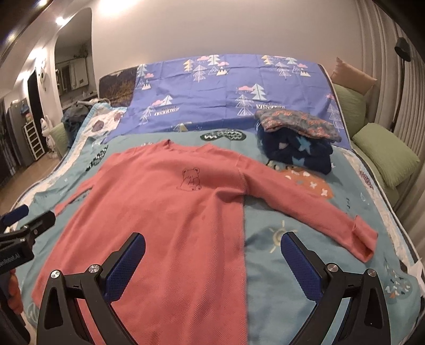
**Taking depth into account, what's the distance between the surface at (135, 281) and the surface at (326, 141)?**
It comes to 46.7 centimetres.

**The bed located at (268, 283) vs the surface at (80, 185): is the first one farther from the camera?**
no

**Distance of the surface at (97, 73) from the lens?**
Maybe 113.1 centimetres.

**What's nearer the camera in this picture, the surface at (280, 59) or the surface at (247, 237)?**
I'd say the surface at (247, 237).

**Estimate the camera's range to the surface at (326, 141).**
32.1 centimetres from the camera.

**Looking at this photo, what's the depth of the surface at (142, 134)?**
61.0 centimetres, roughly.

